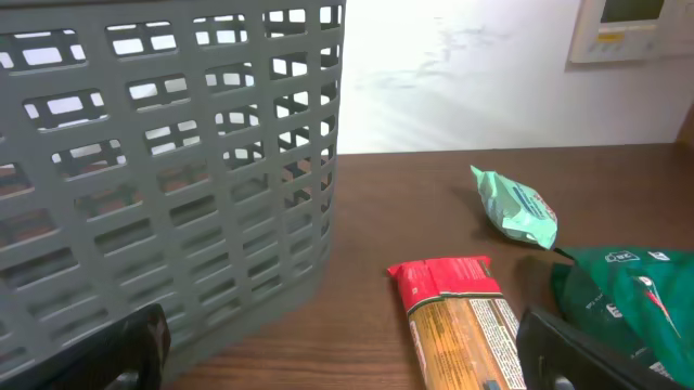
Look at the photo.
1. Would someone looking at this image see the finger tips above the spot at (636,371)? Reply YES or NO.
YES.
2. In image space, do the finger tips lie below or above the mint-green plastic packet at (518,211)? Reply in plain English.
In the photo, the finger tips are below the mint-green plastic packet at (518,211).
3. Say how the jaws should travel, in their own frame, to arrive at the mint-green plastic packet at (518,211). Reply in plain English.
The TCP reaches the mint-green plastic packet at (518,211) after a tool-frame translation of 18.0cm to the right, 9.7cm down and 25.2cm forward.
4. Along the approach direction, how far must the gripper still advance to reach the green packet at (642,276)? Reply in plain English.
Only counting the approach direction, the green packet at (642,276) is forward of the fingertip plane by 12.2cm.
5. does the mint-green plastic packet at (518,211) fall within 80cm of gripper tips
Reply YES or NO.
YES.
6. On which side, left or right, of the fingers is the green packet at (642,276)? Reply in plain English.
The side of the gripper that the green packet at (642,276) is on is the right.
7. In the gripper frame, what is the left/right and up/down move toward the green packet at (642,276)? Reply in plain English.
To line the gripper up with the green packet at (642,276) in its own frame, it should move 20.2cm to the right and 7.8cm down.
